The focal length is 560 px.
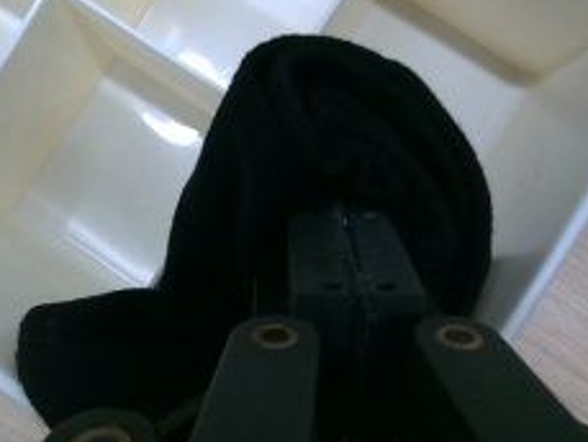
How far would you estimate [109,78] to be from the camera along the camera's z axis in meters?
0.169

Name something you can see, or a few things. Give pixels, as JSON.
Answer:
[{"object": "folded black cloth", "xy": [347, 122]}]

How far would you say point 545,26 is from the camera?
0.464 ft

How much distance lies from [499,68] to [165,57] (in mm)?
101

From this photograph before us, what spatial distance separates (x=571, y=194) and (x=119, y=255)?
12.4 cm

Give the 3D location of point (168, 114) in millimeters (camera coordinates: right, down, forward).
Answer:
(-38, -33, 169)

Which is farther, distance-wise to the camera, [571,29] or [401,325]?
[571,29]

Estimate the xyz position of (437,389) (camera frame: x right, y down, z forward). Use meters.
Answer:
(0.016, 0.019, 0.064)

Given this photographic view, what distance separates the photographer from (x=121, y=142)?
6.65 inches

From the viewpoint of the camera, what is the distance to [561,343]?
16.8cm

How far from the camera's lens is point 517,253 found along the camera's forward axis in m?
0.107

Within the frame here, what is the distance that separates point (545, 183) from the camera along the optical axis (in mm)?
113

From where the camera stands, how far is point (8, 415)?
170mm

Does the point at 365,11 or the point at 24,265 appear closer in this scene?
the point at 24,265

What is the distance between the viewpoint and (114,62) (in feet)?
0.554

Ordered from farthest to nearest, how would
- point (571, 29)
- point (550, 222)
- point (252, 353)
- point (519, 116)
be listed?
1. point (519, 116)
2. point (571, 29)
3. point (550, 222)
4. point (252, 353)

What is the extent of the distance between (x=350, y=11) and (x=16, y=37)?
8.2 cm

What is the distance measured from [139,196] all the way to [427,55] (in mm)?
97
